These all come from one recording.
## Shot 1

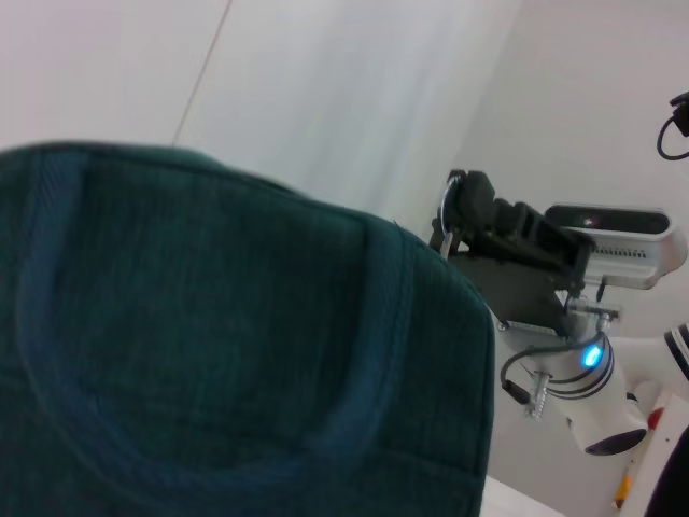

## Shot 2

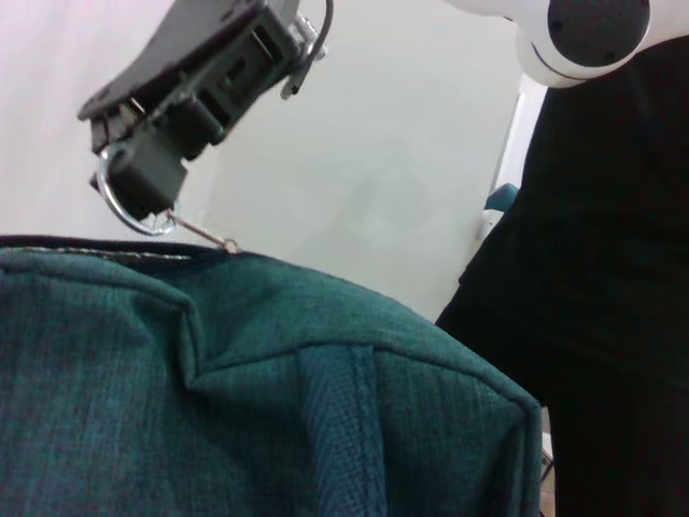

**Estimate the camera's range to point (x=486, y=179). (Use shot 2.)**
1.52 m

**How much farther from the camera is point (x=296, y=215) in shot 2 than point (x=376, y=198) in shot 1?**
0.28 m

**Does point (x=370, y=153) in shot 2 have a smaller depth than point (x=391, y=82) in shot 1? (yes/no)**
no

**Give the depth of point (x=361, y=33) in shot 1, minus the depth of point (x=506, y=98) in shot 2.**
-0.60 m

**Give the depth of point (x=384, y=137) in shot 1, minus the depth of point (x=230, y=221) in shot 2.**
-0.36 m

